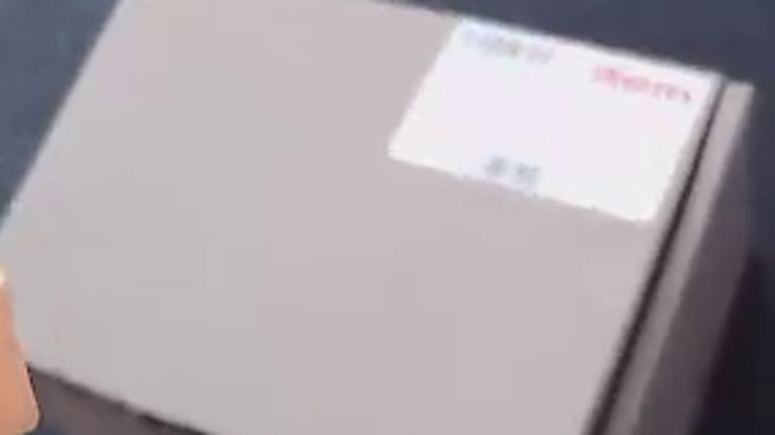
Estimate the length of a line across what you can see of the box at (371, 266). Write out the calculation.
Physical span ≈ 18.9 cm
Endpoints: (37, 160), (708, 374)
Span in the image = √((708 − 37)² + (374 − 160)²) = 704 px
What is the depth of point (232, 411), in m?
0.33
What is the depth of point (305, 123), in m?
0.37
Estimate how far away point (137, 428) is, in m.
0.36
